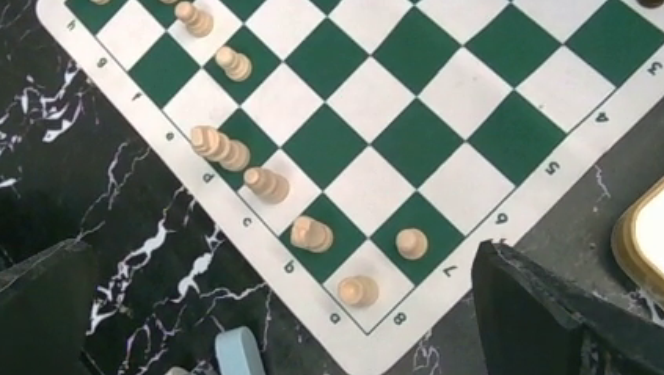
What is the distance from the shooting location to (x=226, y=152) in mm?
370

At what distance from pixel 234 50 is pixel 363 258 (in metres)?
0.148

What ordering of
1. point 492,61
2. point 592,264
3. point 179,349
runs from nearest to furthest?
point 592,264 → point 492,61 → point 179,349

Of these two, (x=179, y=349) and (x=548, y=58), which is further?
(x=179, y=349)

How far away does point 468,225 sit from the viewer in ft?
1.182

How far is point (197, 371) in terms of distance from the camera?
0.367 meters

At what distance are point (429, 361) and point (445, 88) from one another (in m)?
0.146

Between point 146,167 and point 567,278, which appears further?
point 146,167

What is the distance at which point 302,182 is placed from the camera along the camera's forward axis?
1.271 feet

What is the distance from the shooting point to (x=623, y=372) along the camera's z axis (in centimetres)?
8.0

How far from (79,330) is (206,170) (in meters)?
0.268

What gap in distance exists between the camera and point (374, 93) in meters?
0.384

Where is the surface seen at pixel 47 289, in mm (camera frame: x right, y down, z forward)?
(-51, 18, 122)

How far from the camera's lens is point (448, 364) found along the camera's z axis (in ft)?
1.159

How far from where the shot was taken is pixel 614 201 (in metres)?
0.345

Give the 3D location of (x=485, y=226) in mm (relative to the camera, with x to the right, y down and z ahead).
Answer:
(80, 20, 358)

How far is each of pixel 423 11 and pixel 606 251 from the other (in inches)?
6.37

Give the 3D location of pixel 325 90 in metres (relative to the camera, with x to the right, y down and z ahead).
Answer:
(-0.004, -0.056, 0.392)

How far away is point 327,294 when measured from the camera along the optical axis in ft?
1.228

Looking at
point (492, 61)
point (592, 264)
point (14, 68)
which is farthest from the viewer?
point (14, 68)

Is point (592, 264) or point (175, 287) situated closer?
point (592, 264)

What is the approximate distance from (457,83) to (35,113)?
274 millimetres

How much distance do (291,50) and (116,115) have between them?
0.120 metres
